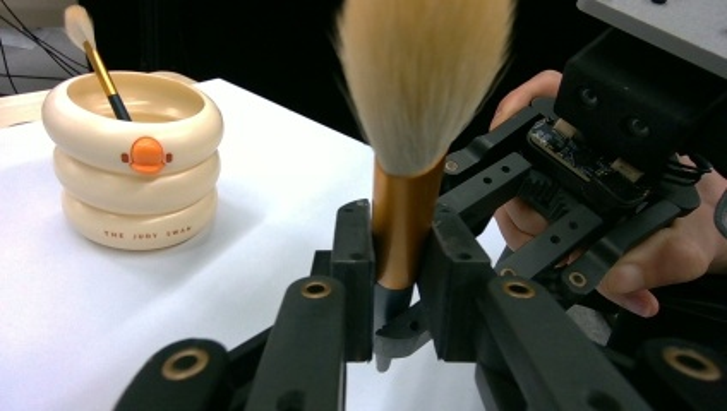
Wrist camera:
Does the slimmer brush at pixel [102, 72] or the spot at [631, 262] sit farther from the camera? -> slimmer brush at pixel [102, 72]
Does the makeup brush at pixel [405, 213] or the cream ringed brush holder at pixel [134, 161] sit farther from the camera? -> cream ringed brush holder
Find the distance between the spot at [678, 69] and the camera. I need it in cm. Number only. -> 11.3
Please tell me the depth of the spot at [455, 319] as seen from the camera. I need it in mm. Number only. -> 73
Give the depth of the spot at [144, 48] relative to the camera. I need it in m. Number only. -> 1.223
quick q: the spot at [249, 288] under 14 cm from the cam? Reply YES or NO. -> NO
